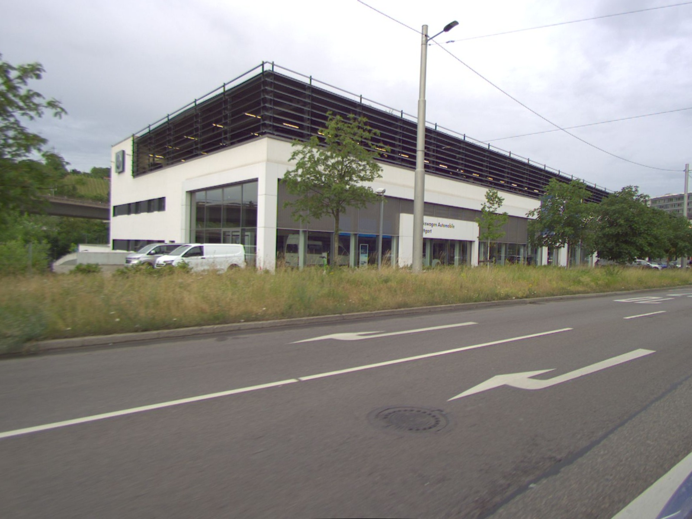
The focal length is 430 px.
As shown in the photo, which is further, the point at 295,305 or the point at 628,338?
the point at 295,305

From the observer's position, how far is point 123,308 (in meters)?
8.40

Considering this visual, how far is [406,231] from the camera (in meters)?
35.0

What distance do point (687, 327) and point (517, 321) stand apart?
3717 mm

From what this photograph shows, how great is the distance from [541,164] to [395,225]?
29623mm

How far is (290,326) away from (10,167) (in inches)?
267

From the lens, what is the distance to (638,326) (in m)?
9.54

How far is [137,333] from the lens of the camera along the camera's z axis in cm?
767

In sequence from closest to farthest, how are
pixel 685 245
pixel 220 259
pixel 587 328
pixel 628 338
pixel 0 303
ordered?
1. pixel 0 303
2. pixel 628 338
3. pixel 587 328
4. pixel 220 259
5. pixel 685 245

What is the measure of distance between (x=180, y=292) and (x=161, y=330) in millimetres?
2078

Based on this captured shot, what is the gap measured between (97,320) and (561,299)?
48.2 feet

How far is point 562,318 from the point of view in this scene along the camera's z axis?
10882 millimetres

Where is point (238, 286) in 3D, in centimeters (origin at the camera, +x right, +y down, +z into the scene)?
(-269, 64, 1095)

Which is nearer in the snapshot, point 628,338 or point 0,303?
point 0,303

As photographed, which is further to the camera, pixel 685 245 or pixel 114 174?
pixel 114 174

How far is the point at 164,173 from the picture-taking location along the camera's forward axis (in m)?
39.7

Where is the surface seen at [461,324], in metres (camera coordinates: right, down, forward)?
(2.65, 1.43, 9.75)

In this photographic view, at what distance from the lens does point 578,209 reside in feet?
91.4

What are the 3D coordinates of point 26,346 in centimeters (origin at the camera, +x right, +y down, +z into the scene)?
(-480, 126, 671)

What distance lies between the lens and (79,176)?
31.6ft

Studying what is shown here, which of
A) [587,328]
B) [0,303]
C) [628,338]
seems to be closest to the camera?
[0,303]

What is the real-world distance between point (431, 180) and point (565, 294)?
2287cm

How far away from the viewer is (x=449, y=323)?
9652 mm
